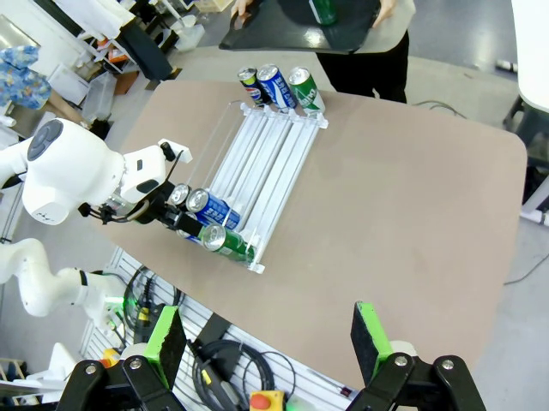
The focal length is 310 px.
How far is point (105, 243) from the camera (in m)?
2.237
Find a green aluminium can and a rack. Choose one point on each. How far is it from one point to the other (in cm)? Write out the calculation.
Green aluminium can: at (220, 240), depth ≈ 54.7 cm
Rack: at (256, 162), depth ≈ 74.4 cm
Gap in the image plane ≈ 17.8 cm
Depth gap = 74.4 - 54.7 = 19.7 cm
Straight-line distance = sqrt(gap in the image plane^2 + depth gap^2) = sqrt(17.8^2 + 19.7^2) = 26.6 cm
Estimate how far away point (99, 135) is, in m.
2.653
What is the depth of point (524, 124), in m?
1.020
